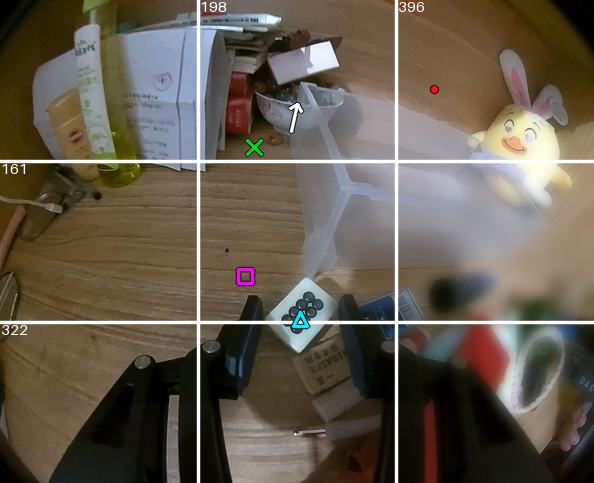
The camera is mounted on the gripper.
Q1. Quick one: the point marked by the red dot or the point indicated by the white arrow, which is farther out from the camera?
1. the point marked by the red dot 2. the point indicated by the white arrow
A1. 1

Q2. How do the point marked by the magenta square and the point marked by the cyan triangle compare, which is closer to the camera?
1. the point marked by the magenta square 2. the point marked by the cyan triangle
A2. 2

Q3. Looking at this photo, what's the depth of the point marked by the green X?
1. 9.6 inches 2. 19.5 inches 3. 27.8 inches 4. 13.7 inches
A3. 1

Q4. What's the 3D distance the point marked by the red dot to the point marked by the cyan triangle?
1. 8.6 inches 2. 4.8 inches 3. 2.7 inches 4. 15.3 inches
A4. 4

